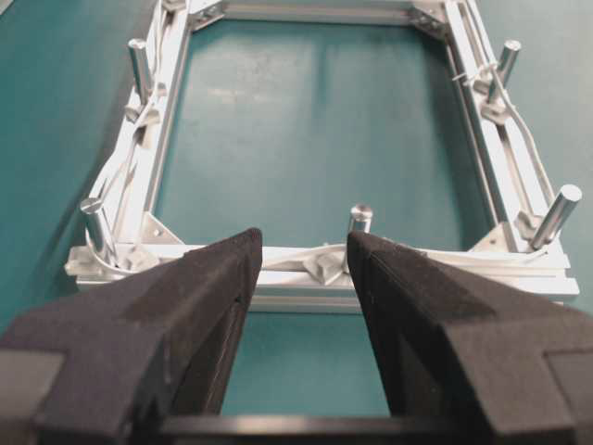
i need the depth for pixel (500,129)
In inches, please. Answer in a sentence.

The distance between the lens and pixel (500,129) is 18.0 inches.

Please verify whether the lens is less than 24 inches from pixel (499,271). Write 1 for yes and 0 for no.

1

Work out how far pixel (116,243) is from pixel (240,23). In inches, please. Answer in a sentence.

The straight-line distance between pixel (116,243) and pixel (240,23) is 11.9 inches.

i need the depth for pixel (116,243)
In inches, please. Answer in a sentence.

The range from the camera to pixel (116,243) is 14.7 inches.

